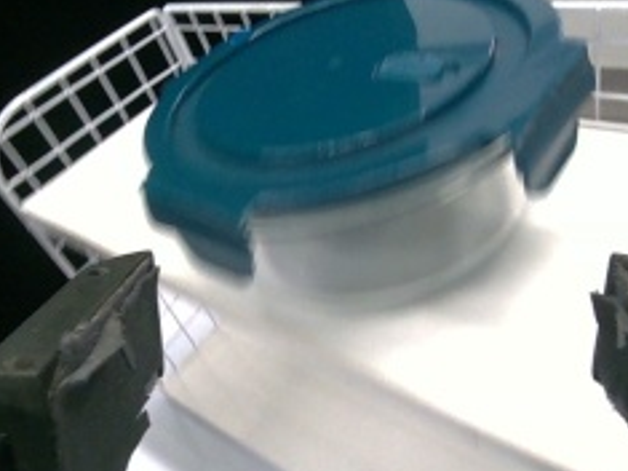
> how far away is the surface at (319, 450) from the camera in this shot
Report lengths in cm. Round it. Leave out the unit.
38
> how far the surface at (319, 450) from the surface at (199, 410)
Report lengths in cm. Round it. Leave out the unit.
11
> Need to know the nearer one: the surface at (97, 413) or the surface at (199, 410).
surface at (97, 413)
